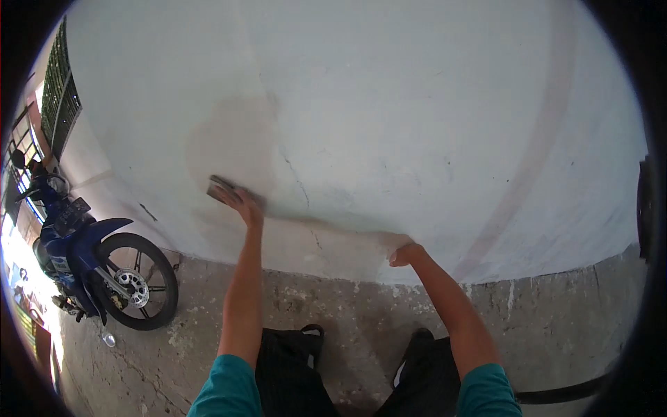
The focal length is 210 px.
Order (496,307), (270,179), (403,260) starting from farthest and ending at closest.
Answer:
(496,307), (403,260), (270,179)

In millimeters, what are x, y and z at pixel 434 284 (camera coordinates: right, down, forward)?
(212, 149, 370)

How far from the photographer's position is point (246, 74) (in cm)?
29.4

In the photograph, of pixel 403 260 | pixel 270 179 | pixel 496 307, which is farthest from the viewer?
pixel 496 307

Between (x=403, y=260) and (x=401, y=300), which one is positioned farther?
(x=401, y=300)

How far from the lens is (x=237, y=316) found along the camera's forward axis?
0.306 metres

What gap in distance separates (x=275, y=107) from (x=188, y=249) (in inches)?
39.99

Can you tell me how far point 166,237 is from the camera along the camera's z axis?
3.001ft

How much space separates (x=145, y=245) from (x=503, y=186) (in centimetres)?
133.8

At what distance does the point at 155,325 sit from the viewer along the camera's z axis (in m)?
0.750

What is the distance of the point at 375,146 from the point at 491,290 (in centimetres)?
87.0

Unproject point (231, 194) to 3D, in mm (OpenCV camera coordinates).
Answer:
(-247, -40, 507)

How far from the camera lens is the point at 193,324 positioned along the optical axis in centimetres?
79.0

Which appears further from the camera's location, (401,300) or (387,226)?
(401,300)

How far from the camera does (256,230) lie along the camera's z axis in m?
0.460

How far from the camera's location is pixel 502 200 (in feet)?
1.244

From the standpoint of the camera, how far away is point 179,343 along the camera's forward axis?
711 mm

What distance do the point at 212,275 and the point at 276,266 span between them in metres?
0.407

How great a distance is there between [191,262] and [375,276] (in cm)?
103.5

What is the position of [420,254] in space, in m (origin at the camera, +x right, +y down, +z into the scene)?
(0.221, 0.106, 0.470)

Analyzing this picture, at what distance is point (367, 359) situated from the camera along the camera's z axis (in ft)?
2.096

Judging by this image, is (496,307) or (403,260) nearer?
(403,260)

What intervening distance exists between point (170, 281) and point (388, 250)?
99.9 centimetres
